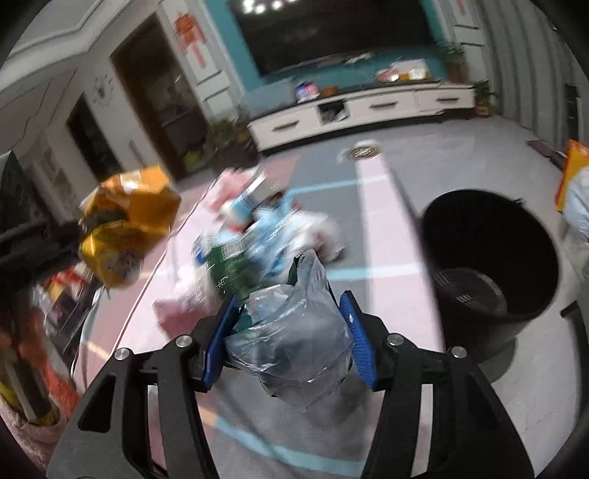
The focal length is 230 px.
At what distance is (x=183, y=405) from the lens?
4.2 cm

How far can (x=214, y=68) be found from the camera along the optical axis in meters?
1.652

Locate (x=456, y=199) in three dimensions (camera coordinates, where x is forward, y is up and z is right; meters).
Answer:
(0.276, 0.060, 0.251)

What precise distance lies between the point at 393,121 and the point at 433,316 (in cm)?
192.4

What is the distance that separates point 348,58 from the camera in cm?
147.1

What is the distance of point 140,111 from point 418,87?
306.6 cm

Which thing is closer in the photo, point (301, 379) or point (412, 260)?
point (301, 379)

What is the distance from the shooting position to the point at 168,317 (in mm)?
162

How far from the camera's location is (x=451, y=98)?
1.283 m

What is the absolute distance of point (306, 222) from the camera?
26.0 cm

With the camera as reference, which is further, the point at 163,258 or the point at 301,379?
the point at 163,258

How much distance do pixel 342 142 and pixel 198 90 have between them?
1.570 meters

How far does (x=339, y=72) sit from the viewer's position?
158.5 centimetres

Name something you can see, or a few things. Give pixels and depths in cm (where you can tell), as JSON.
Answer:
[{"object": "white TV cabinet", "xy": [368, 110], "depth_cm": 155.7}, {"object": "crumpled clear plastic bag", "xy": [294, 331]}, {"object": "black waste bin", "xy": [489, 258]}]

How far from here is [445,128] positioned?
1.379 metres

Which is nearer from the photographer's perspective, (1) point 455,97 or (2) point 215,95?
(1) point 455,97

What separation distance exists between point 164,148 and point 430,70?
3.240 meters

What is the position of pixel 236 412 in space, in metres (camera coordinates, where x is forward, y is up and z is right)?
(0.179, -0.179, -0.057)
